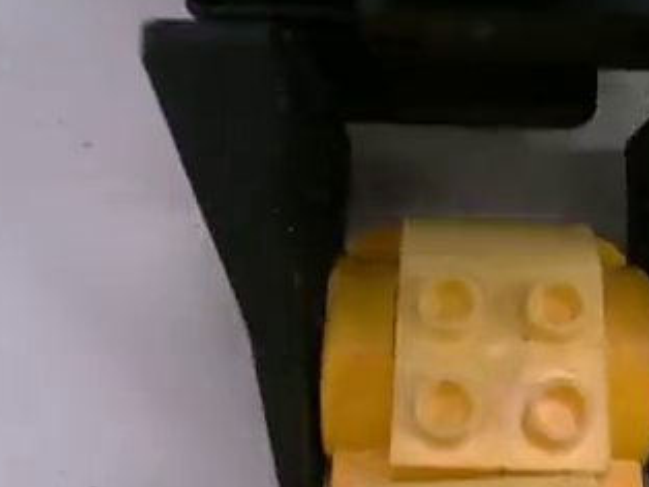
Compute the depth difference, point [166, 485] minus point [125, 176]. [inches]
-1.2 inches
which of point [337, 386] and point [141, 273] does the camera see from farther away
point [141, 273]
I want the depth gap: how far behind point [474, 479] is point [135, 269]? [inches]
2.5 inches
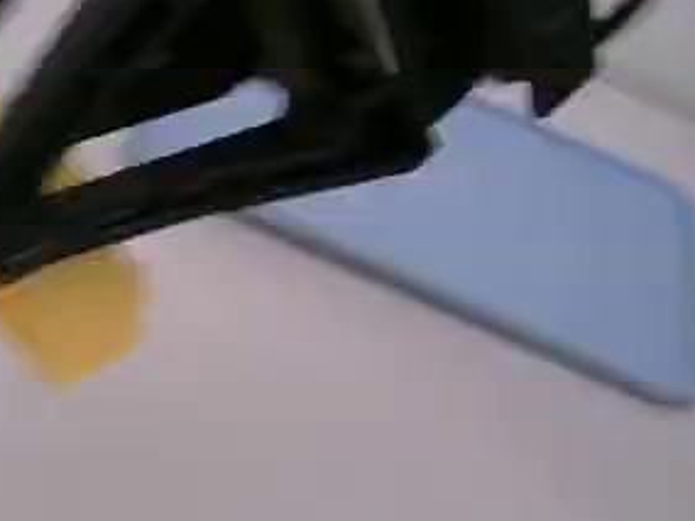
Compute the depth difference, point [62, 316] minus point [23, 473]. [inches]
-8.6 inches
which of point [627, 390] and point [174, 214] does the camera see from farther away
point [627, 390]
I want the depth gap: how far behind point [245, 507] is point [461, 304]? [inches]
6.6 inches
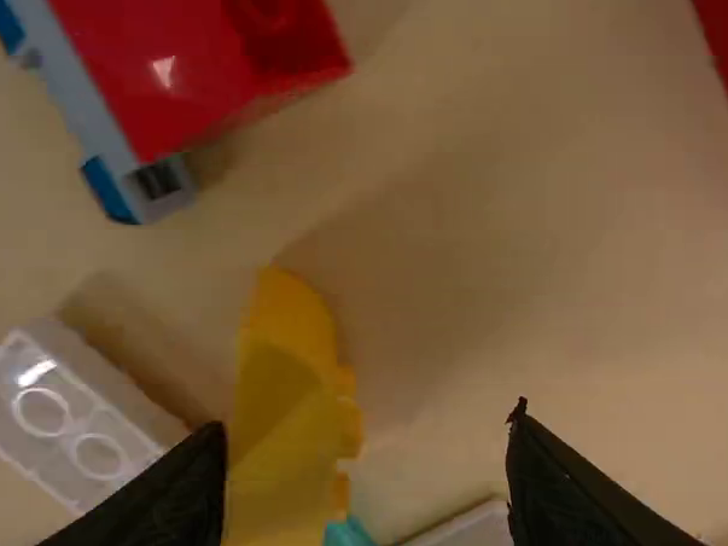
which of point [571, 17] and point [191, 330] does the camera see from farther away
point [191, 330]
